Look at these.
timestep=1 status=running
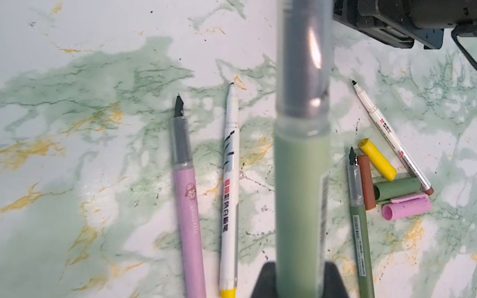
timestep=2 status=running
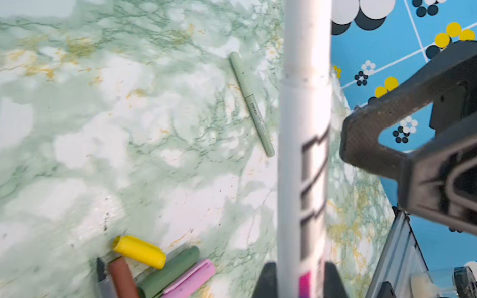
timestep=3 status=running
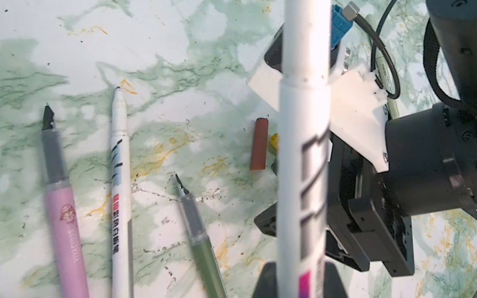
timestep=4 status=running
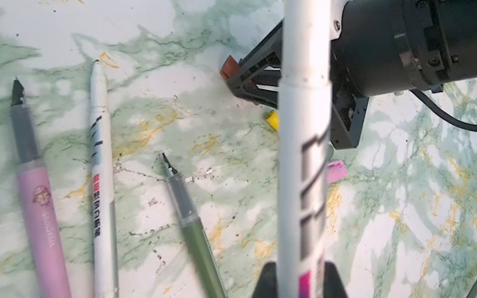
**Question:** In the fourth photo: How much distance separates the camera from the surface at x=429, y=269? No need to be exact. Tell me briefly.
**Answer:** Maybe 383 mm.

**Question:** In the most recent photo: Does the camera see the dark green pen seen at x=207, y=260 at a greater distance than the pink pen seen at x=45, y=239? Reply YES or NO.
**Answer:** YES

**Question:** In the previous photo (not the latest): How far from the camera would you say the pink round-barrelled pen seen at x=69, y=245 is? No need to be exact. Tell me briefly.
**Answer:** Somewhere near 205 mm.

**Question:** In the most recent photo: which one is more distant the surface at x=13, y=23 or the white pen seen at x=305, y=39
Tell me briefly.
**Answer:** The surface at x=13, y=23 is farther.

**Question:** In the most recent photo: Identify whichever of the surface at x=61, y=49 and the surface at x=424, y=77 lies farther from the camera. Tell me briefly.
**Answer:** The surface at x=61, y=49 is further.

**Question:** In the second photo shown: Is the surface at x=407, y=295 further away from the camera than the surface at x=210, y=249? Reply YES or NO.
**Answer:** YES

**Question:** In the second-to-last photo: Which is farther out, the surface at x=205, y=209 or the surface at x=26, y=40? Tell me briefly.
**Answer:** The farther one is the surface at x=205, y=209.

